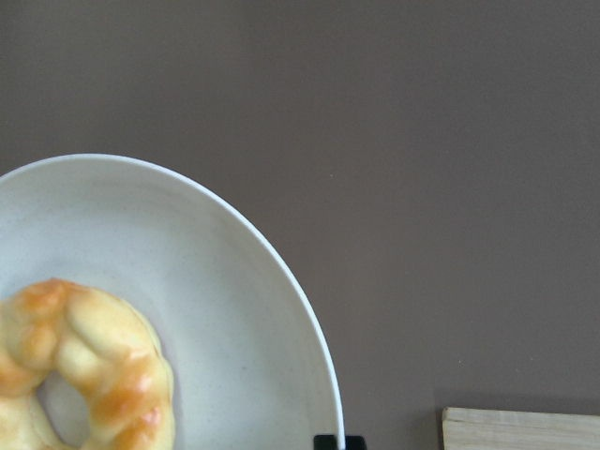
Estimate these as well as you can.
estimated 3D distance, the point at (289, 27) to the point at (532, 218): 208 mm.
the point at (7, 327) distance to camera: 190 mm.
depth order the point at (119, 433) vs the point at (536, 362) - farther: The point at (536, 362).
the point at (289, 27) depth: 309 mm.
closer to camera (the point at (118, 134) vs the point at (532, 218)): The point at (532, 218).
